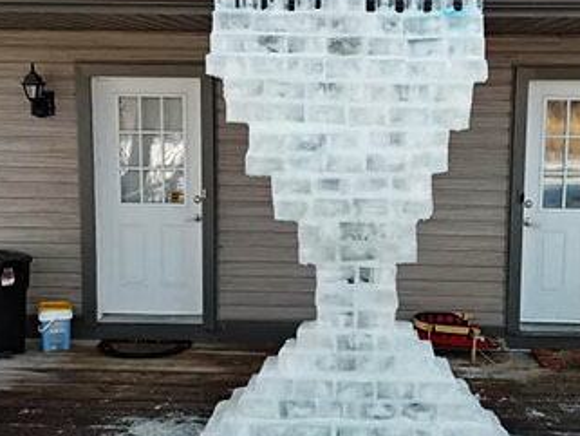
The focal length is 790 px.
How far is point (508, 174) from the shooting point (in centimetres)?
563

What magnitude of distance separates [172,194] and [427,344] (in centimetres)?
290

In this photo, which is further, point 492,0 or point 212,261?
point 212,261

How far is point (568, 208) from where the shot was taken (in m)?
5.70

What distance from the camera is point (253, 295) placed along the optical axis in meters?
5.94

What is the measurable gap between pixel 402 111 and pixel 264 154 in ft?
2.09

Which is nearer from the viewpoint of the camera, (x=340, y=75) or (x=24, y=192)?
(x=340, y=75)

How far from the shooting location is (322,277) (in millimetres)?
3589

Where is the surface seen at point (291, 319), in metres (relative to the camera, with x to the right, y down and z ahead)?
(0.02, 0.76, 5.95)

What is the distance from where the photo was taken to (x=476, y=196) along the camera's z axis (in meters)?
5.69

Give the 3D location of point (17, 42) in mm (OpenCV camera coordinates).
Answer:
(-1992, -1284, 5843)

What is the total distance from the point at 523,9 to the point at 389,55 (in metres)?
0.99

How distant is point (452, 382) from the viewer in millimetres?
3589

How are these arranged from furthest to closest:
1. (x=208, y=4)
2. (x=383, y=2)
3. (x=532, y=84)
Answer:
(x=532, y=84) > (x=208, y=4) > (x=383, y=2)

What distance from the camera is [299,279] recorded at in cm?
590

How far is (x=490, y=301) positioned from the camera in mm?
5766

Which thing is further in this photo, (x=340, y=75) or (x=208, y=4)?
(x=208, y=4)

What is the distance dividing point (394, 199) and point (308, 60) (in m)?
0.73

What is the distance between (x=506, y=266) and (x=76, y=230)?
3213 millimetres

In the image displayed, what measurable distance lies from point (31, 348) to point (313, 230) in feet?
10.4

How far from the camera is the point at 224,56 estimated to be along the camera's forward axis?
3.47 metres

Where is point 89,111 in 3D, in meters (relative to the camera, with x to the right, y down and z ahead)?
(-1.47, -0.78, 5.83)

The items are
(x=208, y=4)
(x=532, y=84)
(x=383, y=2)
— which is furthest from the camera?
(x=532, y=84)
